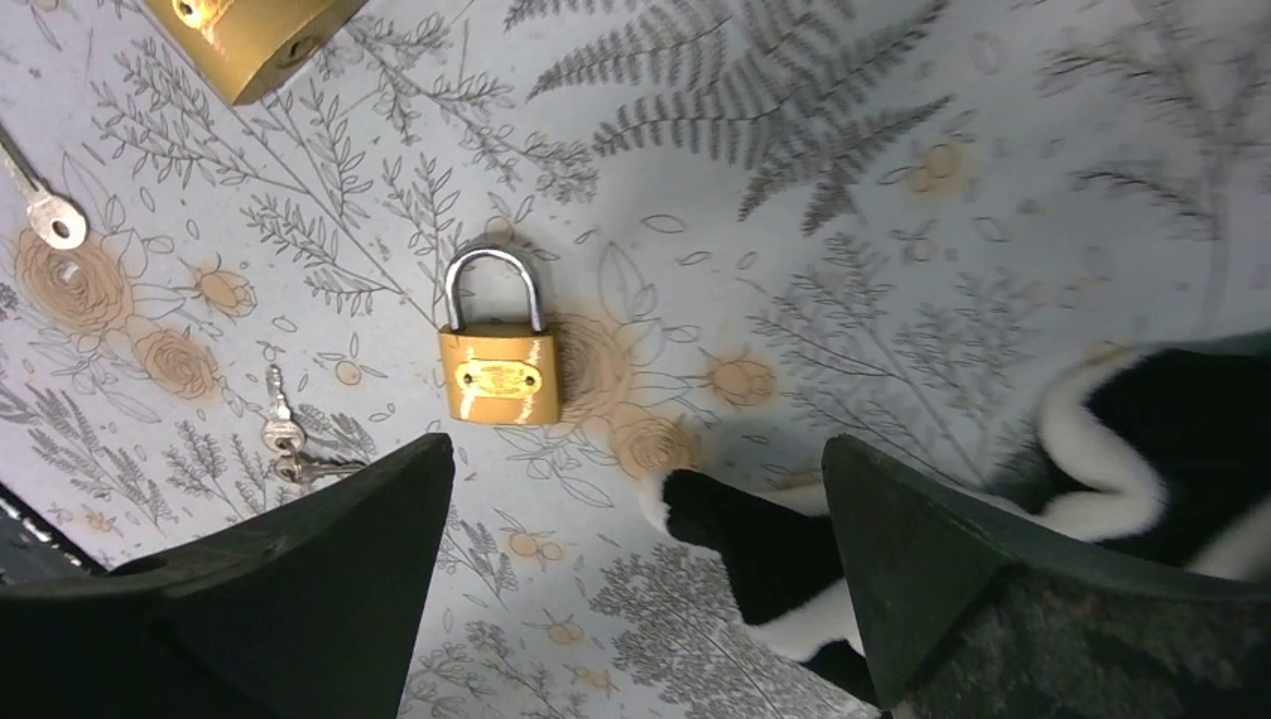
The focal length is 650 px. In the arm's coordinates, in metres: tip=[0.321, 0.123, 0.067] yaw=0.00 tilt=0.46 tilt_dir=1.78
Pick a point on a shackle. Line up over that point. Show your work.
Shackle: pixel (478, 250)
Spot straight below the gripper: (659, 346)
Offset right in the image ≈ -0.054 m
Offset up in the image ≈ 0.030 m
Image right, in the arm's axes = (cos(yaw), sin(yaw)) = (cos(0.00), sin(0.00)) = (1.000, 0.000)
Image up, in the arm's axes = (-sin(yaw), cos(yaw)) = (0.000, 1.000)
Move = offset right × image right + offset up × image up = -0.054 × (1.000, 0.000) + 0.030 × (0.000, 1.000) = (-0.054, 0.030) m
New position = tip + move = (0.321, 0.123) + (-0.054, 0.030) = (0.267, 0.153) m
Distance to move = √((-0.054)² + 0.030²) = 0.062 m
Already lined up (within 0.02 m)? 0.062 ≥ 0.02, so no
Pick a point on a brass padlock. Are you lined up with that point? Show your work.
Brass padlock: pixel (496, 352)
Spot straight below the gripper: (659, 346)
Offset right in the image ≈ -0.049 m
Offset up in the image ≈ 0.001 m
Image right, in the arm's axes = (cos(yaw), sin(yaw)) = (cos(0.00), sin(0.00)) = (1.000, 0.000)
Image up, in the arm's axes = (-sin(yaw), cos(yaw)) = (0.000, 1.000)
Move = offset right × image right + offset up × image up = -0.049 × (1.000, 0.000) + 0.001 × (0.000, 1.000) = (-0.049, 0.001) m
New position = tip + move = (0.321, 0.123) + (-0.049, 0.001) = (0.272, 0.124) m
Distance to move = √((-0.049)² + 0.001²) = 0.049 m
Lined up (within 0.02 m)? 0.049 ≥ 0.02, so no
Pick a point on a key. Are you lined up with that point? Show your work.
Key: pixel (59, 223)
Spot straight below the gripper: (659, 346)
Offset right in the image ≈ -0.196 m
Offset up in the image ≈ 0.036 m
Image right, in the arm's axes = (cos(yaw), sin(yaw)) = (cos(0.00), sin(0.00)) = (1.000, 0.000)
Image up, in the arm's axes = (-sin(yaw), cos(yaw)) = (0.000, 1.000)
Move = offset right × image right + offset up × image up = -0.196 × (1.000, 0.000) + 0.036 × (0.000, 1.000) = (-0.196, 0.036) m
New position = tip + move = (0.321, 0.123) + (-0.196, 0.036) = (0.125, 0.159) m
Distance to move = √((-0.196)² + 0.036²) = 0.199 m
Lined up (within 0.02 m)? 0.199 ≥ 0.02, so no
